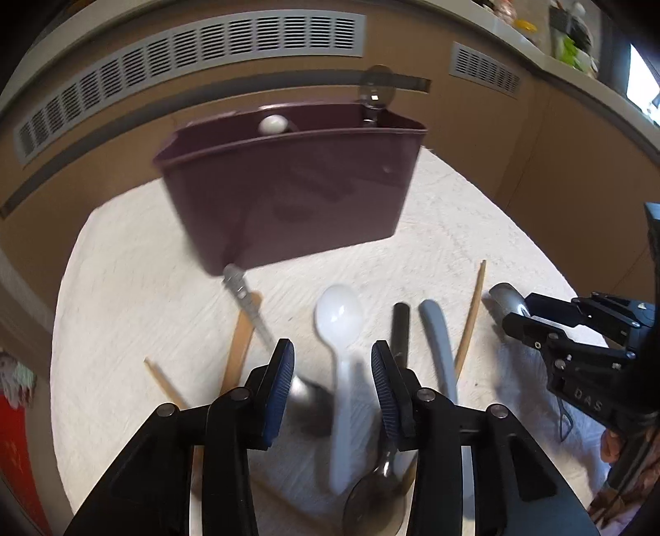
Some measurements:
camera-nearest of the surface at 134,321 and the surface at 355,443:
The surface at 355,443.
nearer the camera, the surface at 476,221 or the surface at 295,274:
The surface at 295,274.
camera depth of the surface at 137,415:
113 millimetres.
dist the surface at 420,259 to the surface at 154,342:
223 millimetres.
line length the surface at 355,443 to the surface at 134,321:
183 millimetres.
3D distance between the surface at 295,274 and the surface at 137,415:
160 millimetres.
the surface at 154,342 camera distance:
148 millimetres.
the surface at 420,259 depth (from camera):
208 millimetres.
